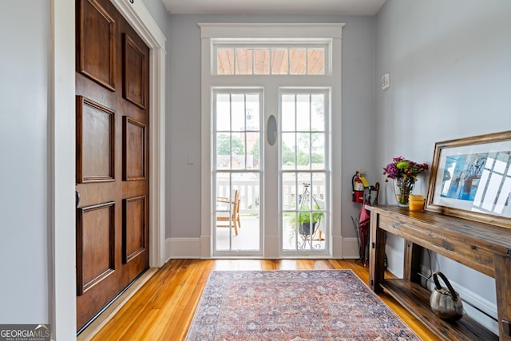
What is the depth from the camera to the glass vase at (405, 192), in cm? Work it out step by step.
Opposite edges: (403, 178), (403, 206)
Actual size across the line of sight: about 23.1 cm
Apparent size = 206 - 178 = 28 px
Focal length: about 260 px
Depth = focal length * actual size / apparent size = 260 * 23.1 / 28 = 214.5 cm
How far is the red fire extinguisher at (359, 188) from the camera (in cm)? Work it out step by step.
Opposite edges: (360, 169), (360, 203)
Actual size across the line of sight: about 38.1 cm
Apparent size = 203 - 169 = 34 px
Depth = focal length * actual size / apparent size = 260 * 38.1 / 34 = 291.4 cm
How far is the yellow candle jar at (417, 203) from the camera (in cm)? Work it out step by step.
Opposite edges: (416, 194), (416, 211)
Actual size across the line of sight: about 13.2 cm
Apparent size = 211 - 194 = 17 px
Depth = focal length * actual size / apparent size = 260 * 13.2 / 17 = 201.9 cm
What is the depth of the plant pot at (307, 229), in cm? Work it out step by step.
Opposite edges: (298, 229), (315, 229)
Actual size across the line of sight: about 19.8 cm
Apparent size = 315 - 298 = 17 px
Depth = focal length * actual size / apparent size = 260 * 19.8 / 17 = 302.8 cm
